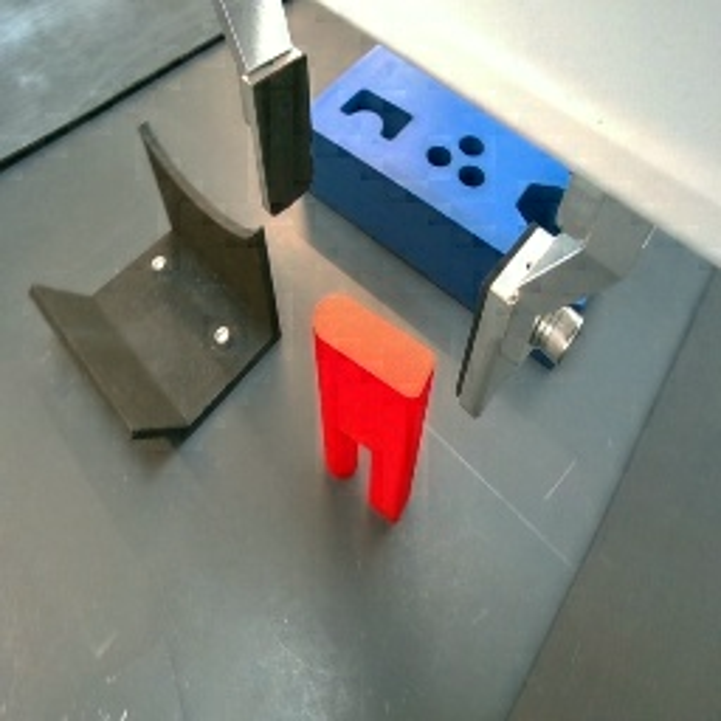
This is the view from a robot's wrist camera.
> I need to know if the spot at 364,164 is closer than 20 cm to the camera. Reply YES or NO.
NO.
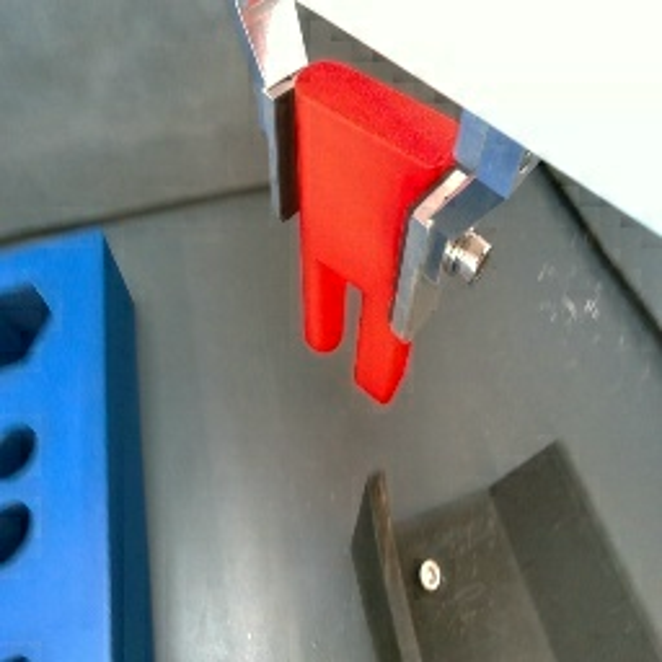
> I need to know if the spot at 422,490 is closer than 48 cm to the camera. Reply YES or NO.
YES.
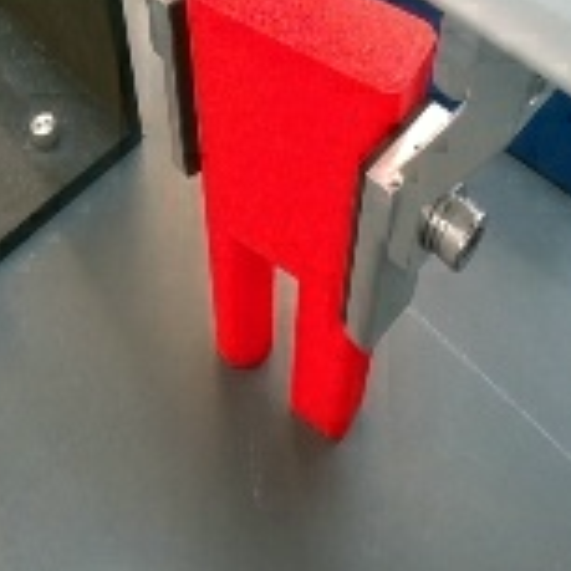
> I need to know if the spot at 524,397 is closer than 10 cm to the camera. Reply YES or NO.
NO.
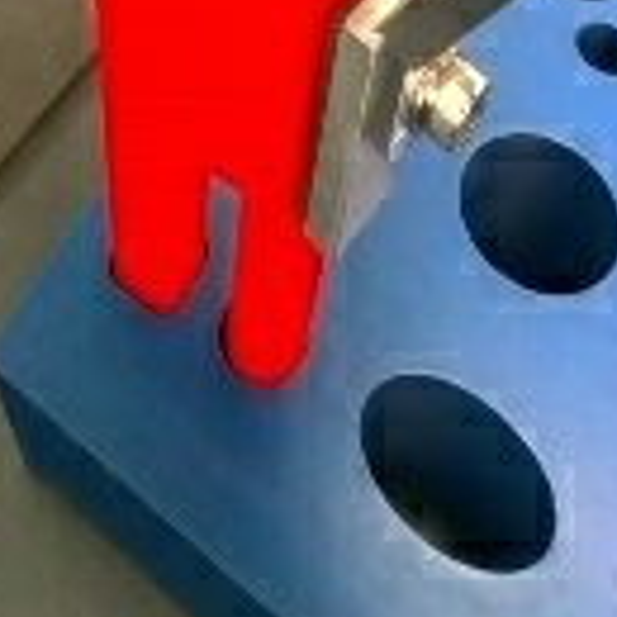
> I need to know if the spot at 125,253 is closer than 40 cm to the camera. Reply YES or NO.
YES.
